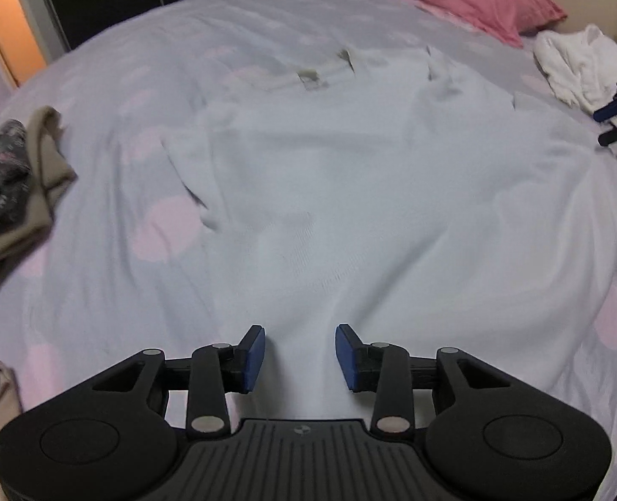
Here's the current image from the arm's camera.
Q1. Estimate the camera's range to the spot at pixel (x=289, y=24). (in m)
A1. 0.551 metres.

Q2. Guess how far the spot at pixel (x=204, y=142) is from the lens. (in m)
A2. 0.270 metres.

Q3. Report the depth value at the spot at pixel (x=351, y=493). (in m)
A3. 0.040 metres.

